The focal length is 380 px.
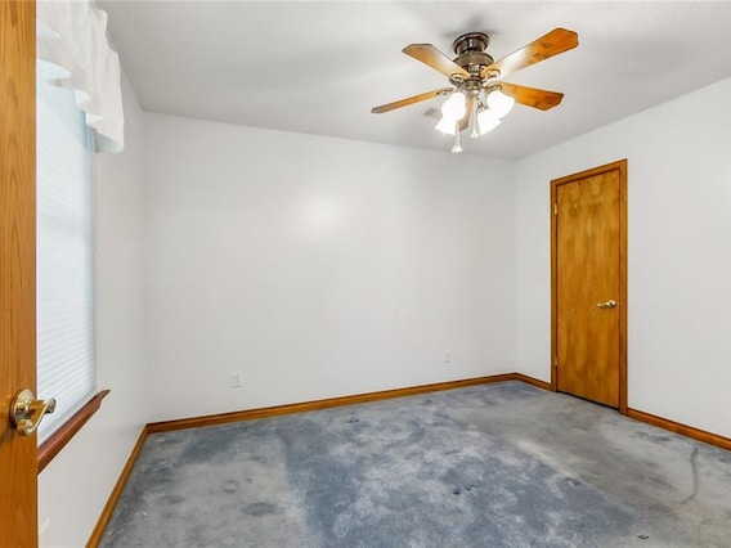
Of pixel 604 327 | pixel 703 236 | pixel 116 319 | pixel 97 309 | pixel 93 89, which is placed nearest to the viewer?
pixel 93 89

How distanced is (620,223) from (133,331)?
149 inches

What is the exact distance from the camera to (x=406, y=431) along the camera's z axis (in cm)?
285

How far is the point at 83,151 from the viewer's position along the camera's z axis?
159cm

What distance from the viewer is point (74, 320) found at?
1467 mm

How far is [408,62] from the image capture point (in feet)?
7.31

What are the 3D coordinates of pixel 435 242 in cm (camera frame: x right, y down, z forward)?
(71, -32, 388)

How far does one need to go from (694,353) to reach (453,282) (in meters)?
1.93

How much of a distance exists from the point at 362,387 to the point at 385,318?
677 mm

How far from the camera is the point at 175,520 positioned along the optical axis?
5.94 ft

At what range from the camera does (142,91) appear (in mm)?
2552

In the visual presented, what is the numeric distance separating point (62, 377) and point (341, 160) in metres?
2.69

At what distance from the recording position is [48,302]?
1.25 m

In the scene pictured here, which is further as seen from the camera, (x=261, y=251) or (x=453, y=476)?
(x=261, y=251)

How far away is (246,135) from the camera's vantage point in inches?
124

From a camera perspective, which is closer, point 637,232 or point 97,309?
point 97,309

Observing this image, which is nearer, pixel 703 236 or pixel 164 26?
pixel 164 26

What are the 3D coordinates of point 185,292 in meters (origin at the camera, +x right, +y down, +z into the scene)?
(-1.41, 0.15, 2.98)

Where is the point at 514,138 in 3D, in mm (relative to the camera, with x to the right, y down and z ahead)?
(1376, -1258, 3565)

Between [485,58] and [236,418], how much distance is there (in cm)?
303

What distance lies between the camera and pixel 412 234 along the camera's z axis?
377 cm

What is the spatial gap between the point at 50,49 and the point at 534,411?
3683 mm

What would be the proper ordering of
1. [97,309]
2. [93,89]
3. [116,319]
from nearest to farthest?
[93,89] → [97,309] → [116,319]
